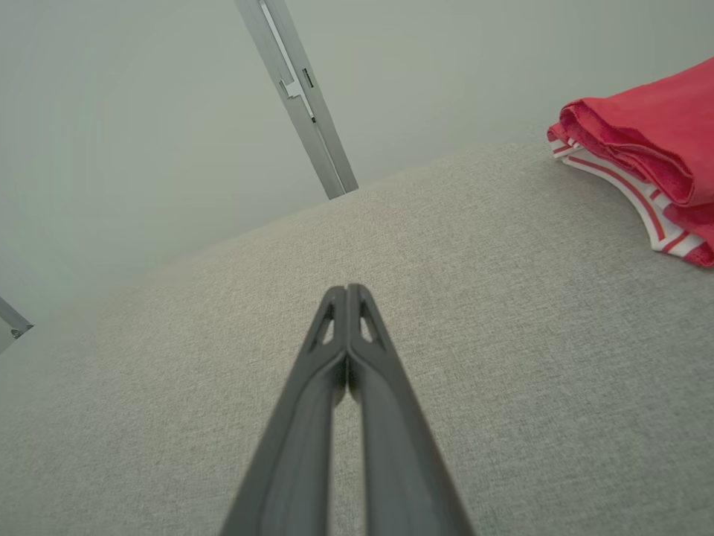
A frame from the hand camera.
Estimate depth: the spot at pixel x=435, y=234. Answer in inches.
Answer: Approximately 12.4 inches.
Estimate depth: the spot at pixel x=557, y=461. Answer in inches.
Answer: Approximately 6.6 inches.
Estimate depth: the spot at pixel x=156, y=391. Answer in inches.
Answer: Approximately 11.4 inches.
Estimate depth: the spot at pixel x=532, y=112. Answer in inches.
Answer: Approximately 23.6 inches.
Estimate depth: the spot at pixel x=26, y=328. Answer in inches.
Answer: Approximately 36.7 inches.
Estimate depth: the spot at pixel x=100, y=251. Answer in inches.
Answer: Approximately 30.3 inches.
